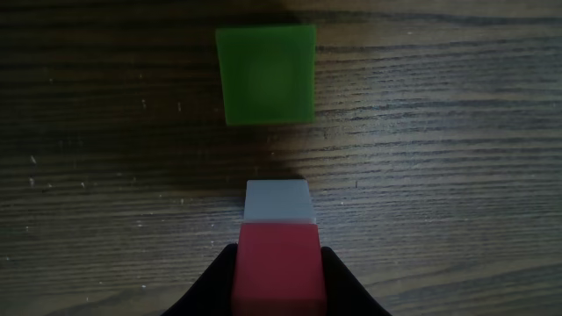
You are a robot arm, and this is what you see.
**How far is the green cube at (266, 53) displaced sideways from the gripper fingers? In centimetres, please.**
Left by 0.3 centimeters

**L/R offset to the red cube at (277, 289) from the tips? In centimetres, please.**
Right by 0.2 centimeters

**What is the vertical displacement of the green cube at (266, 53) from the gripper axis in the gripper's frame? In centimetres, please.**
Up by 6.7 centimeters

